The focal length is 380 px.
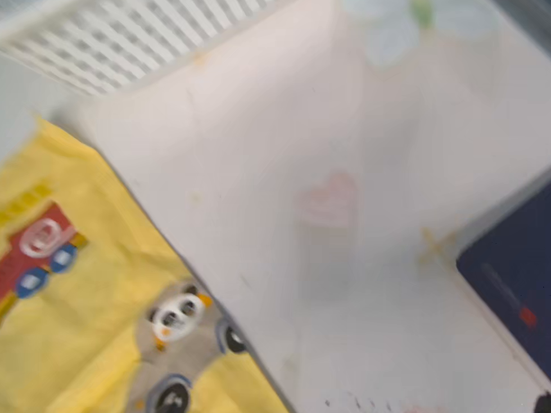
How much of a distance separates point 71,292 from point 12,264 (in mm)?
54

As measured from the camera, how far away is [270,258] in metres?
0.228

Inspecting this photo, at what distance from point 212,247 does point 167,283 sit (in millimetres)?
32

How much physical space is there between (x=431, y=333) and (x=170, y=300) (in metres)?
0.151

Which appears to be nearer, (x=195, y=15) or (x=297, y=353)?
(x=297, y=353)

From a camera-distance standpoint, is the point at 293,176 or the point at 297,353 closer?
the point at 297,353

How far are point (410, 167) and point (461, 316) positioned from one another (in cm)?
8.3

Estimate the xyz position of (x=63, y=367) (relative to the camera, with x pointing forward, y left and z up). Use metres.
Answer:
(0.253, 0.120, -0.087)

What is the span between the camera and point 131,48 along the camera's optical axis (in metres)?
0.262

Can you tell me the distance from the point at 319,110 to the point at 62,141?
194 millimetres

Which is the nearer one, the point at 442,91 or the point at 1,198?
the point at 442,91

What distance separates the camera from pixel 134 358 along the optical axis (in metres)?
0.239

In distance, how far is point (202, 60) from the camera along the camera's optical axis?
0.294m

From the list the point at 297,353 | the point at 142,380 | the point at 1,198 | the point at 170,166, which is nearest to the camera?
the point at 297,353

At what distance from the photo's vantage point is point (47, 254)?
286 millimetres

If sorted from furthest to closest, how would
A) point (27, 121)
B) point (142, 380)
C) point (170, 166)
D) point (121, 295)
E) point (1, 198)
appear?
1. point (27, 121)
2. point (1, 198)
3. point (170, 166)
4. point (121, 295)
5. point (142, 380)

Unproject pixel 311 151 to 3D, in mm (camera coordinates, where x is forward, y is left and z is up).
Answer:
(241, -25, 33)

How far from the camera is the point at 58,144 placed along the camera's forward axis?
1.037 feet

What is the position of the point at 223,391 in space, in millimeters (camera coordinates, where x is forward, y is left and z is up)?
(212, 25, -91)

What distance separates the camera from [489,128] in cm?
20.4

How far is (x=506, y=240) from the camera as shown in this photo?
0.167 m

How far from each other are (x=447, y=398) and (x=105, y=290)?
207 mm

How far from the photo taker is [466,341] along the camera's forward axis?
0.175m
